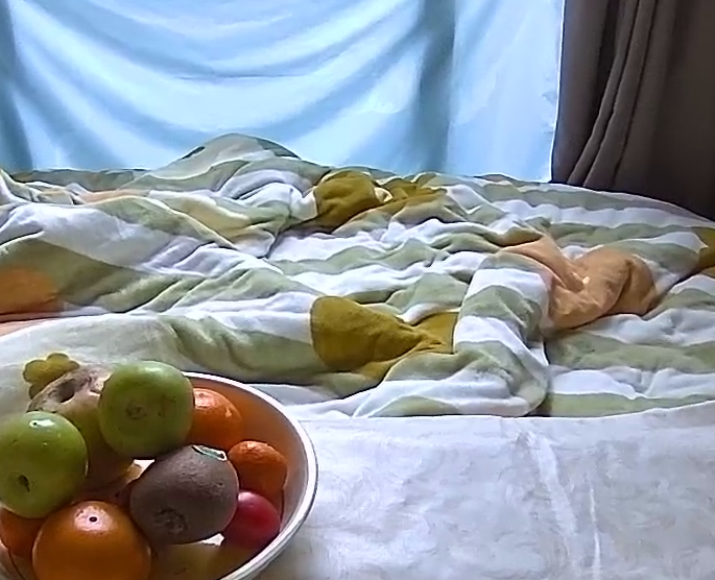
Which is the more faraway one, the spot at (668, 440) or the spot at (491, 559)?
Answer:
The spot at (668, 440) is the farther one.
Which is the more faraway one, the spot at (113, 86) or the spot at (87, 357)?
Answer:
The spot at (113, 86) is the farther one.
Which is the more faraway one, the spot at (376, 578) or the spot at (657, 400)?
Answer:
The spot at (657, 400) is the farther one.
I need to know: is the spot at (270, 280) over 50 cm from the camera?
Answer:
Yes
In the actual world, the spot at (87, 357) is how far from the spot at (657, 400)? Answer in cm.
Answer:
64.1 cm or so.
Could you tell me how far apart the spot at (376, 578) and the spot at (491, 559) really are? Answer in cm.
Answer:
Roughly 6.4 cm in a straight line.
